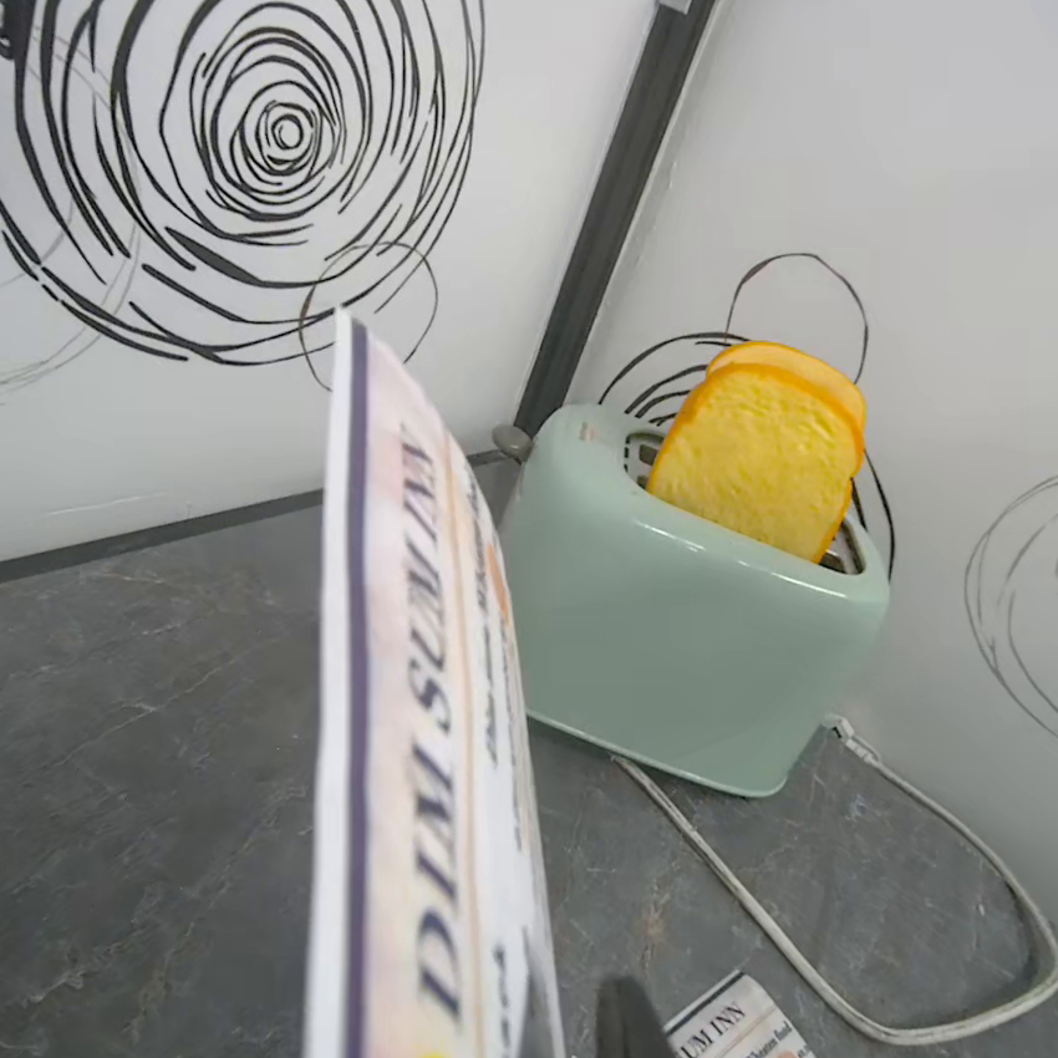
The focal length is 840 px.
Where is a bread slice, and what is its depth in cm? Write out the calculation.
Position in the image: (763, 451)
Opposite edges: (684, 406), (853, 477)
Size in pixels = sqrt((853 - 684)**2 + (477 - 406)**2) = 183 px
Physical size ~ 10.1 cm
Depth = focal length * physical size / size in pixels = 840 * 10.1 / 183 = 46.4 cm
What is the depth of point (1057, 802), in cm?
59.7
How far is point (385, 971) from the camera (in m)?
0.068
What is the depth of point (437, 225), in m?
0.627
